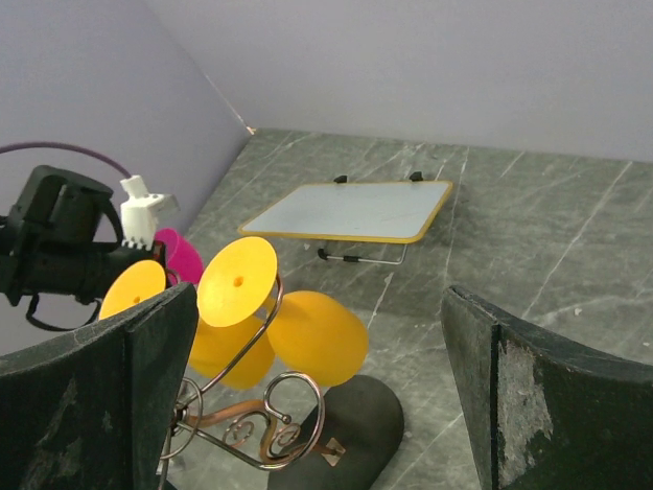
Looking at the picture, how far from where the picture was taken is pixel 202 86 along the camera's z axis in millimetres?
920

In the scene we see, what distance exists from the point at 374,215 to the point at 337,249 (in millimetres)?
144

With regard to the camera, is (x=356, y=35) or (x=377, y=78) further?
(x=377, y=78)

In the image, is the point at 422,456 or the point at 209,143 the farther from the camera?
the point at 209,143

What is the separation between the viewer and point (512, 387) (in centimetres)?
9.5

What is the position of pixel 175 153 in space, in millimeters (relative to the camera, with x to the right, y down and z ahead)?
(-333, -202, 905)

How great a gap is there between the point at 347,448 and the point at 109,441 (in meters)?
0.49

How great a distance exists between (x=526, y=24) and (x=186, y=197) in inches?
29.42

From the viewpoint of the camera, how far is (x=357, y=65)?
68.5 cm

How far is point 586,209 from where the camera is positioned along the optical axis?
57.8 cm

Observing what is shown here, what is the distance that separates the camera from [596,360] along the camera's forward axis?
7.5cm

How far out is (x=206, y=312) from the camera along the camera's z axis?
310 millimetres

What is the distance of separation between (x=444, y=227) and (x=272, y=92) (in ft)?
1.55

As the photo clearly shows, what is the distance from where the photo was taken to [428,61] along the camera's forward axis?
24.03 inches

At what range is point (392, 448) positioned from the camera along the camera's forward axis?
1.680ft

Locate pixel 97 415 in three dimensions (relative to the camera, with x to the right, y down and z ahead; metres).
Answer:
(-0.049, 0.036, 0.087)

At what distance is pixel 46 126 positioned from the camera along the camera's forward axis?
70.0cm

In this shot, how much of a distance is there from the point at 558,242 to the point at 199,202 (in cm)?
75.8

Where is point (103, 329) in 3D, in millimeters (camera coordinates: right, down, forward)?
(-52, 20, 97)

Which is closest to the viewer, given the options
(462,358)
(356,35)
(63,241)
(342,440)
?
(462,358)

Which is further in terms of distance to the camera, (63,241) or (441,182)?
(441,182)

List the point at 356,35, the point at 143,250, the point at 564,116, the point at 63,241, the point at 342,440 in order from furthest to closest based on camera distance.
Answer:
the point at 356,35
the point at 564,116
the point at 342,440
the point at 143,250
the point at 63,241

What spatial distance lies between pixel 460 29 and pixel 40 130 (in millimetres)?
687
